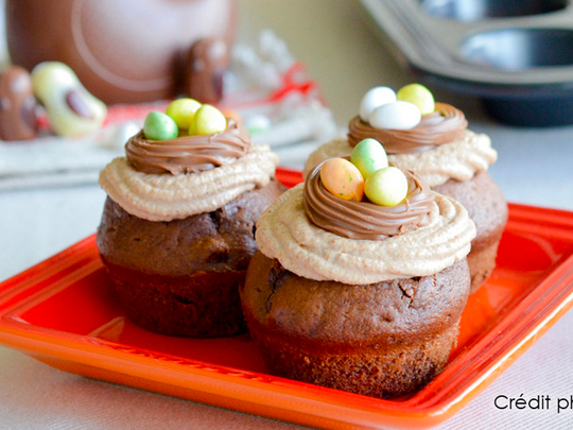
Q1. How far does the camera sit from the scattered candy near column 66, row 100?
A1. 65.6 cm, roughly.

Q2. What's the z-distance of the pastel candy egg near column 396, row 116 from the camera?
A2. Depth: 50.3 cm.

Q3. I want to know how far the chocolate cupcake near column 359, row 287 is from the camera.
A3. Somewhere near 44.6 cm.

